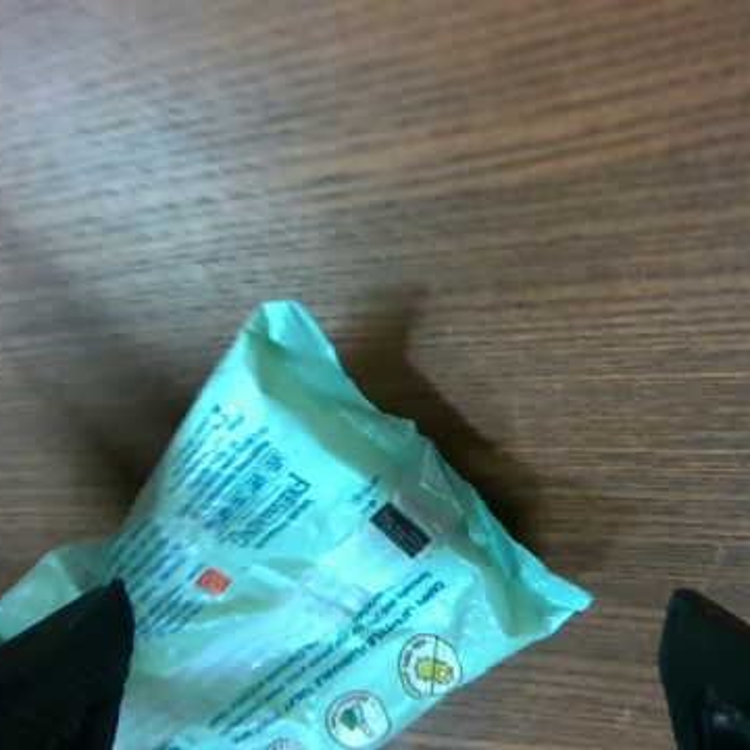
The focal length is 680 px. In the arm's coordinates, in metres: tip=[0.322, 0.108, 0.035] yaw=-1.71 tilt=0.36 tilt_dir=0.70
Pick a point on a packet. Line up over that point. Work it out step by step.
Packet: at (340, 590)
Spot straight below the gripper: (434, 546)
Gap right in the image: about -0.017 m
Gap up in the image: about -0.009 m
Image right, in the arm's axes = (cos(yaw), sin(yaw)) = (cos(-1.71), sin(-1.71)) = (-0.139, -0.990)
Image up, in the arm's axes = (-sin(yaw), cos(yaw)) = (0.990, -0.139)
Move = gap right * image right + gap up * image up = -0.017 * (-0.139, -0.990) + (-0.009) * (0.990, -0.139) = (-0.007, 0.018) m
Goal = tip + move = (0.322, 0.108) + (-0.007, 0.018) = (0.315, 0.126) m
Distance to move = sqrt((-0.007)^2 + 0.018^2) = 0.019 m
Already lined up (within 0.02 m)? 0.019 < 0.02, so yes
